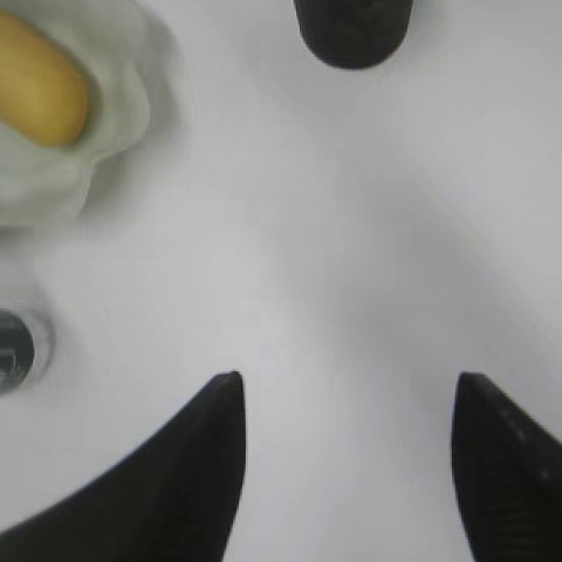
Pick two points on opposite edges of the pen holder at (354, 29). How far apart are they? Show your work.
Actual size ~ 7.0 cm
Opposite edges: (301, 35), (405, 35)
Apparent size = 405 - 301 = 104 px
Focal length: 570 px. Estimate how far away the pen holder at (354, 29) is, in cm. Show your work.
Depth = focal length * actual size / apparent size = 570 * 7.0 / 104 = 38.4 cm
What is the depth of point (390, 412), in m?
0.38
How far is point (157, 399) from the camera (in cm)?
38.4
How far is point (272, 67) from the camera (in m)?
0.40
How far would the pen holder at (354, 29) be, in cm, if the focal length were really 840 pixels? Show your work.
Depth = focal length * actual size / apparent size = 840 * 7.0 / 104 = 56.5 cm
